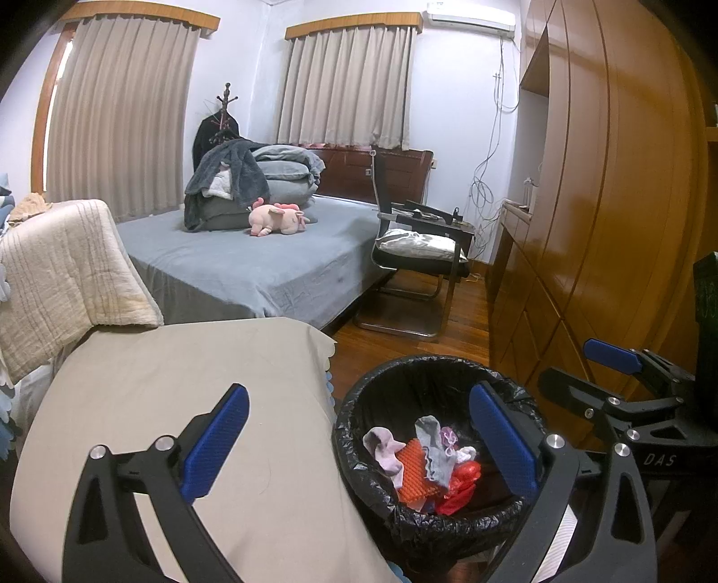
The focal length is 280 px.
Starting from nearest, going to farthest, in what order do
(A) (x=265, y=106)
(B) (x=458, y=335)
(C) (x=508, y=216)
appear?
(B) (x=458, y=335)
(C) (x=508, y=216)
(A) (x=265, y=106)

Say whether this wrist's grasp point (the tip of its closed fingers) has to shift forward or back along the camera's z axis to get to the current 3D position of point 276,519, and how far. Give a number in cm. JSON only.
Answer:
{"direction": "forward", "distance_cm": 9.7}

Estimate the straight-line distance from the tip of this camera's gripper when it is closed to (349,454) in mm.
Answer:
235

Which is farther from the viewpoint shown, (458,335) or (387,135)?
(387,135)

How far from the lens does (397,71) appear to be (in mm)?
1833

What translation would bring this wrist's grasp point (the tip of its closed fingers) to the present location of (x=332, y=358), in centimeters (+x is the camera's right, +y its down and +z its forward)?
(-12.2, 21.1, 112.9)

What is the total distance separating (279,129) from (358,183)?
114.4cm

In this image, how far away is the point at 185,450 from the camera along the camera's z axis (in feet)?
0.23

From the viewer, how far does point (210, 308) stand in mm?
809

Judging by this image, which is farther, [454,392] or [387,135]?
[387,135]

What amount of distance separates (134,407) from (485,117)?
111.10 inches

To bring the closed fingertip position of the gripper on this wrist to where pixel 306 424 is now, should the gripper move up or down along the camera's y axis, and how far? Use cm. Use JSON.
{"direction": "down", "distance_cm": 13.4}

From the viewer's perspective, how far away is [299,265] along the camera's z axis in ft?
3.27

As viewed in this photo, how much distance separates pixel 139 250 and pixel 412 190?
2156 mm

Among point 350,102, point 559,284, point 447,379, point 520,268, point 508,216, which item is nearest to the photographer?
point 447,379

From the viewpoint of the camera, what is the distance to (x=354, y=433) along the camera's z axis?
343 millimetres

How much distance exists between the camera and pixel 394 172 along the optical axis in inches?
90.36

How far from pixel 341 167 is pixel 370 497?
2.73 metres

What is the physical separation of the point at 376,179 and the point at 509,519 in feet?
4.28

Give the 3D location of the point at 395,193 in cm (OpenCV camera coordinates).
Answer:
(33.4, -102.6, 235.3)

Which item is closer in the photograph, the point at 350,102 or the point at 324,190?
the point at 350,102

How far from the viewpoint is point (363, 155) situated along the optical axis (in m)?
2.35

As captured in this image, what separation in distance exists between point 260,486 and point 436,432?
31.5 centimetres

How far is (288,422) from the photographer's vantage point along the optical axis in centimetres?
35.9

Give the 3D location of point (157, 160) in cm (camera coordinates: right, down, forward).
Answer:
(-187.7, -135.2, 177.5)

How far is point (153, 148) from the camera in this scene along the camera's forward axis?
5.471 feet

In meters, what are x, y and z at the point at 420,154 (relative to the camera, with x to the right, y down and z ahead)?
(0.553, -1.358, 2.158)
